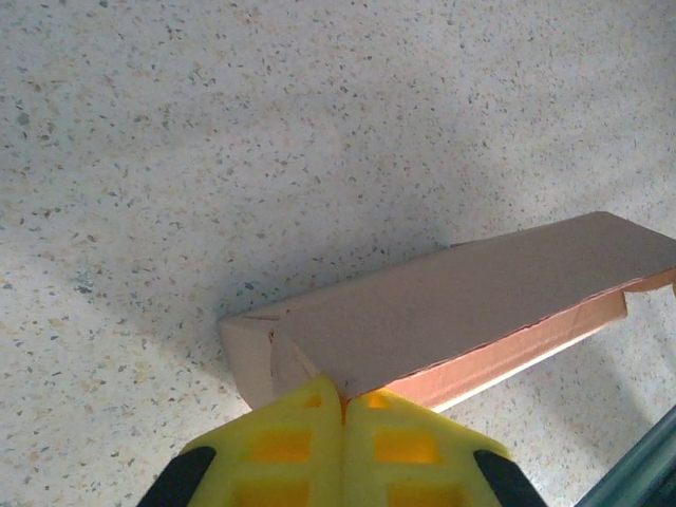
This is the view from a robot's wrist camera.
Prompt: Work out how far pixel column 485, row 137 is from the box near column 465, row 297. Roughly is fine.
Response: ~20 centimetres

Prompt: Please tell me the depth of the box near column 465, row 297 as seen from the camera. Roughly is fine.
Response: ~12 centimetres

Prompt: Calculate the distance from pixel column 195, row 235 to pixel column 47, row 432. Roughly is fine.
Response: ~10 centimetres

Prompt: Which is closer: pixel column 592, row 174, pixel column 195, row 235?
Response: pixel column 195, row 235

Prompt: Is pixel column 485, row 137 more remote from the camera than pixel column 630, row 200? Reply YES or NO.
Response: NO

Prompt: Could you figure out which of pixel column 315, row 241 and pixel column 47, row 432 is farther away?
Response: pixel column 315, row 241

